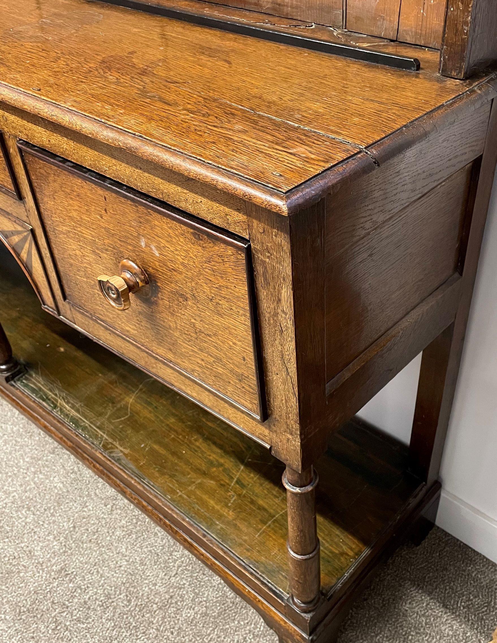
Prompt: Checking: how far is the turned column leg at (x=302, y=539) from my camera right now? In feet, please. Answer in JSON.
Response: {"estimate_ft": 5.7}

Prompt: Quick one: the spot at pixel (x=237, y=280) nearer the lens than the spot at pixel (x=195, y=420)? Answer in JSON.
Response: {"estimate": true}

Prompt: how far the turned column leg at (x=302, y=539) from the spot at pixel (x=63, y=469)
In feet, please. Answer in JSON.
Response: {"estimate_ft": 3.4}

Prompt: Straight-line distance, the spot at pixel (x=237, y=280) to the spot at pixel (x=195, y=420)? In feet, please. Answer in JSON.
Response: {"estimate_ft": 3.5}

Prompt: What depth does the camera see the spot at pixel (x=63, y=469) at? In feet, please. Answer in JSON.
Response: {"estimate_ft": 8.4}

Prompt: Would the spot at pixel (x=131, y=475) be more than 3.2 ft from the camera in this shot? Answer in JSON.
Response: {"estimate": true}

